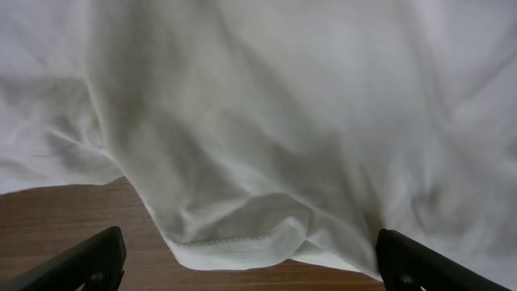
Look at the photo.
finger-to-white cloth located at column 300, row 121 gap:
5 centimetres
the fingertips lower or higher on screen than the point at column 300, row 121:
lower
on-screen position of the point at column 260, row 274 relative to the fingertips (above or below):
below
